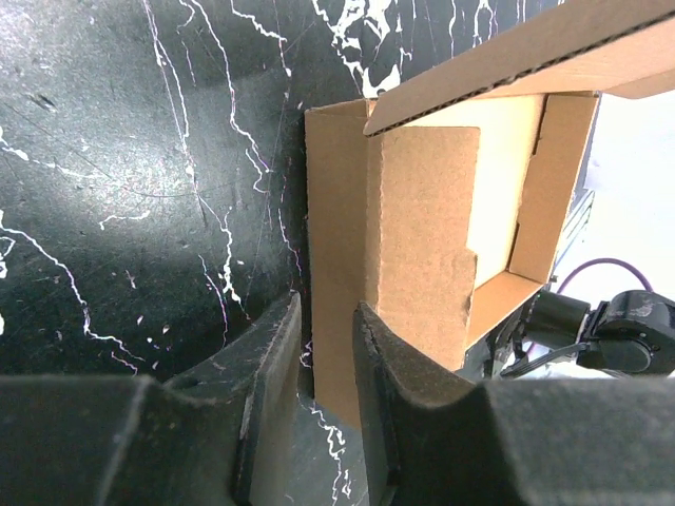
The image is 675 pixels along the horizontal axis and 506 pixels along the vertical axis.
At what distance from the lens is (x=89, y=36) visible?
0.090 metres

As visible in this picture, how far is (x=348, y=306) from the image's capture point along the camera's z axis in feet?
0.499

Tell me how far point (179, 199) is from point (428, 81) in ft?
0.243

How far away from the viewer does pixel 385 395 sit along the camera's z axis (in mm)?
73

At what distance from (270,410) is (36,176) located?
7.2 cm

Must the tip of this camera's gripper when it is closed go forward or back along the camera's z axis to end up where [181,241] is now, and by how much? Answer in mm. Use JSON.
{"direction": "back", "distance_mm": 29}

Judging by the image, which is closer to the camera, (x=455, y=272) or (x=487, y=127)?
(x=455, y=272)

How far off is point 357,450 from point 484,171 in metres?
0.179

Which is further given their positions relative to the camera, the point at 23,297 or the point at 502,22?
the point at 502,22

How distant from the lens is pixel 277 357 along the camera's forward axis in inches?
3.78

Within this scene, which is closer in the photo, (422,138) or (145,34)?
(145,34)

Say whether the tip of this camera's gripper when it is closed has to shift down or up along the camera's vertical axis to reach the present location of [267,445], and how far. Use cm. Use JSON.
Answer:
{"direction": "down", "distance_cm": 2.0}

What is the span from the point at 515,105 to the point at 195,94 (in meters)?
0.202

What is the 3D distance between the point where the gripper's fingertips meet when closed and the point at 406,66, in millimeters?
115

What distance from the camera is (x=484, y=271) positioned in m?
0.281

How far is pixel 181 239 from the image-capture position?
12.1 cm

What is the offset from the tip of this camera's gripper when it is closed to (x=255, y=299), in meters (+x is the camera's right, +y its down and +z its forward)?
(-0.025, -0.003, 0.000)

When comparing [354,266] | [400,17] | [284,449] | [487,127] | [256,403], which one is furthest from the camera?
[487,127]

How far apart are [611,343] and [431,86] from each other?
0.400m

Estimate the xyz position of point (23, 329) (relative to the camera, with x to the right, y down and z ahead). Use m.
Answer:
(-0.071, 0.017, 0.095)

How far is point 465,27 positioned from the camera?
8.46 inches

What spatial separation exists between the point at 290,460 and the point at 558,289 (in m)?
0.639

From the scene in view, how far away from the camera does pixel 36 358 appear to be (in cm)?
9.8

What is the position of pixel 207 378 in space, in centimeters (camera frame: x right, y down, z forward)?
(-2.3, 2.3, 7.6)

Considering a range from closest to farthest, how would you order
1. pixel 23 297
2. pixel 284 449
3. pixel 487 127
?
pixel 23 297 < pixel 284 449 < pixel 487 127

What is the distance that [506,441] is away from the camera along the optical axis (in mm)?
30

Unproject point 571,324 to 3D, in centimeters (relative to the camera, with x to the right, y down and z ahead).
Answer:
(25.4, 7.2, 43.3)
